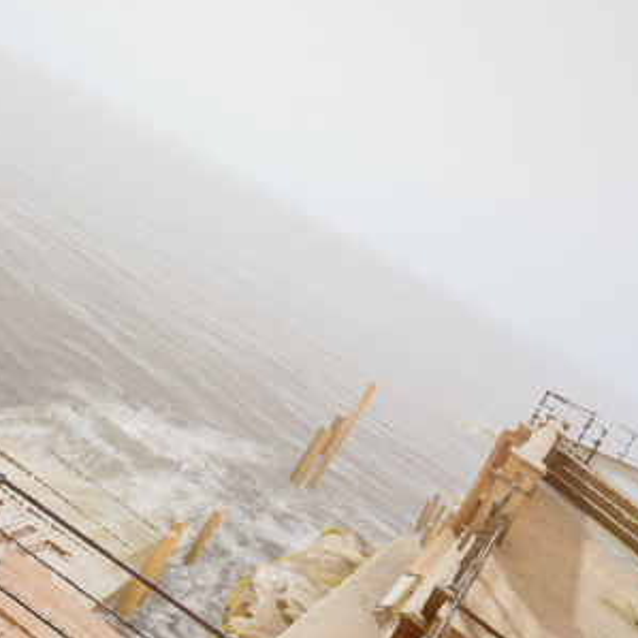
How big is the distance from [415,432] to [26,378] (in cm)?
3229

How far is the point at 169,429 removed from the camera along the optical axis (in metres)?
28.2

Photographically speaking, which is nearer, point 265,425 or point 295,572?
point 295,572

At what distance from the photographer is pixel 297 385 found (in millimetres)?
47352

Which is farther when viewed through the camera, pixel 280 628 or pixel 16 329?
pixel 16 329

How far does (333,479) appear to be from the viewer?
113 ft

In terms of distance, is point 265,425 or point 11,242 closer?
point 265,425

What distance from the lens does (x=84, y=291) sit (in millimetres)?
41523

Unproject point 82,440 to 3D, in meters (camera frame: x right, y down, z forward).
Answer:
(-7.76, 3.87, 22.99)

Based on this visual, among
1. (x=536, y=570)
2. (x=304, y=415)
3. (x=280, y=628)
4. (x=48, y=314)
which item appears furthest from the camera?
(x=304, y=415)

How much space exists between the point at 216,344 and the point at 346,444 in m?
11.5

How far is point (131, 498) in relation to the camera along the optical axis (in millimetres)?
21151

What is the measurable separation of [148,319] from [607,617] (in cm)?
3714

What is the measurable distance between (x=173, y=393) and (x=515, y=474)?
26.2m

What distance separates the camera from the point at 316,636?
14.1m

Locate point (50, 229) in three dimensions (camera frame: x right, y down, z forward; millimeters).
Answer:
(-20474, -7013, 51711)

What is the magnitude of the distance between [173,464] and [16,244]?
25.0 meters

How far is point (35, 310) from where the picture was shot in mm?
34147

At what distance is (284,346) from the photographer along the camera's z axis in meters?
56.6

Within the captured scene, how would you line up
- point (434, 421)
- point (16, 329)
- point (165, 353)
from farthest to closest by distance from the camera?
point (434, 421), point (165, 353), point (16, 329)

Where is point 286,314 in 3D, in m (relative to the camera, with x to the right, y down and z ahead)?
(-3.33, -0.74, 71.53)

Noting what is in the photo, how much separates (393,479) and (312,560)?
19.6 meters

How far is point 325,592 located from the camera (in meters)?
18.6
